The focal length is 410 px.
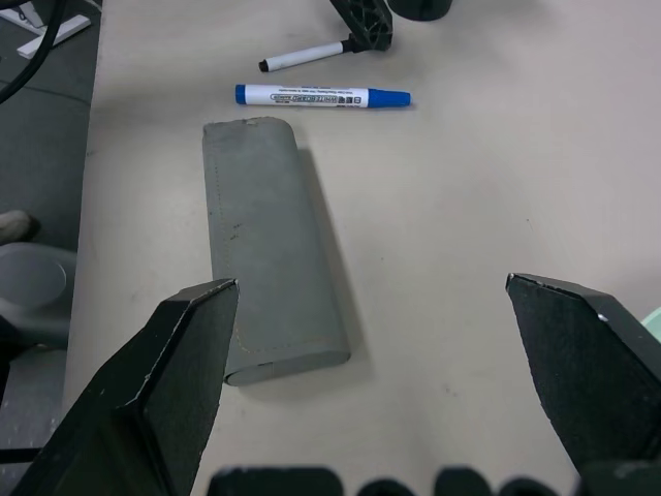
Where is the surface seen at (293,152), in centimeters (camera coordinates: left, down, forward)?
(2.0, -6.1, 25.7)

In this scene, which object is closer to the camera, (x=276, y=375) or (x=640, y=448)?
(x=640, y=448)

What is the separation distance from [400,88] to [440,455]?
252mm

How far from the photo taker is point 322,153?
0.27m

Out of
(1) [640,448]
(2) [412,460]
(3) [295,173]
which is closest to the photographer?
(1) [640,448]

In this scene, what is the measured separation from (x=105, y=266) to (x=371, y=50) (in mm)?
256

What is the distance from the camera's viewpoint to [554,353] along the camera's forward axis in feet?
0.27

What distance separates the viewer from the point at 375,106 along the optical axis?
0.29 metres

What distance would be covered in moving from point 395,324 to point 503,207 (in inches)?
4.47

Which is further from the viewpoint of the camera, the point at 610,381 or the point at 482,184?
the point at 482,184

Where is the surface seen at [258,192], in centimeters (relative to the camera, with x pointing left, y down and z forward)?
(3.9, -3.2, 23.7)

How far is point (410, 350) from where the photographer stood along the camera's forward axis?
210mm

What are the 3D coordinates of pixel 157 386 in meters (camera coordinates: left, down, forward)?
(0.025, 0.021, 0.060)

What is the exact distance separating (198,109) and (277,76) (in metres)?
0.07

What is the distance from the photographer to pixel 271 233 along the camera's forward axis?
0.737 feet

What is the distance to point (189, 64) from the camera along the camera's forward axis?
0.31 meters

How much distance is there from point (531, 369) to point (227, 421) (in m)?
0.14

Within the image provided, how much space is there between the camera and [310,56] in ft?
1.02

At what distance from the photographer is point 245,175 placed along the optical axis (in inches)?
9.56

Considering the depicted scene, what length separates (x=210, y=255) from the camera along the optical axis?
229 millimetres

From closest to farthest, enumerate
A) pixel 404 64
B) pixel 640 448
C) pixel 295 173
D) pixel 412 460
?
pixel 640 448 < pixel 412 460 < pixel 295 173 < pixel 404 64

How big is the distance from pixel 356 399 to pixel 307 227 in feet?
0.31
